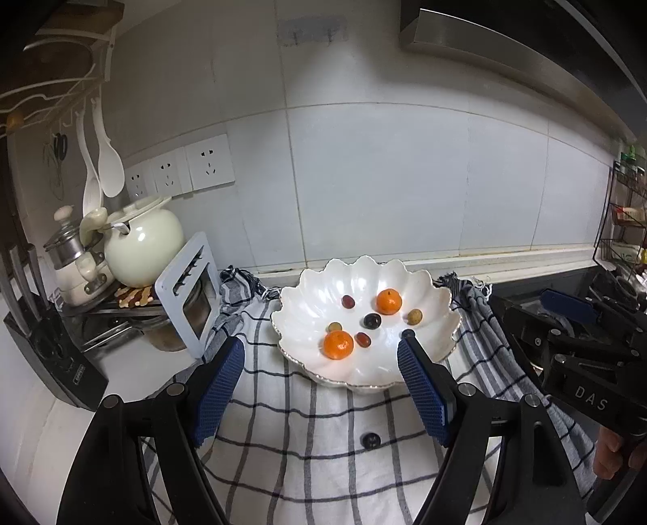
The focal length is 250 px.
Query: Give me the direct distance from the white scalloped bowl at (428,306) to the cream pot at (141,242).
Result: 48.2 centimetres
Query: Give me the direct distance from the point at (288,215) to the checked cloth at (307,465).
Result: 40.3 centimetres
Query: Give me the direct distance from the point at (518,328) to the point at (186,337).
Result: 40.5 centimetres
